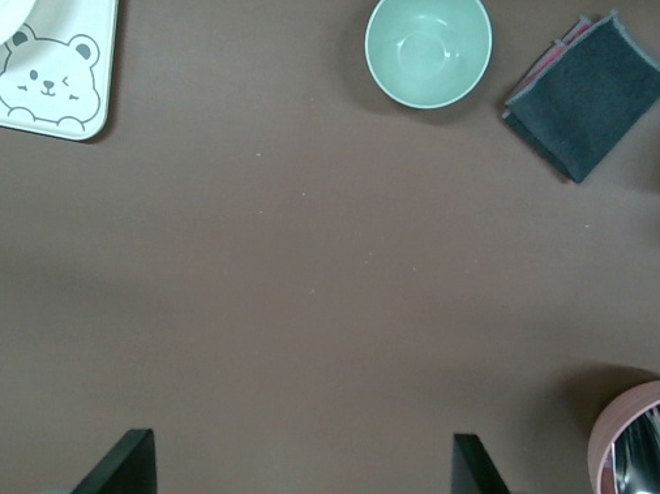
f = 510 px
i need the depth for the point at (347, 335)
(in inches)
The depth is 23.2 inches.
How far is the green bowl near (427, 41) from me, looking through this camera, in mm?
Estimated at 523 millimetres.
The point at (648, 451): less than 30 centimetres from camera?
No.
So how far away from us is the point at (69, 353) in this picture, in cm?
Its depth is about 61.2 centimetres.
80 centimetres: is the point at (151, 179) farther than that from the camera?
No.
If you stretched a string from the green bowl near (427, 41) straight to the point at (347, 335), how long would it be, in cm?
Just about 33.3 centimetres.
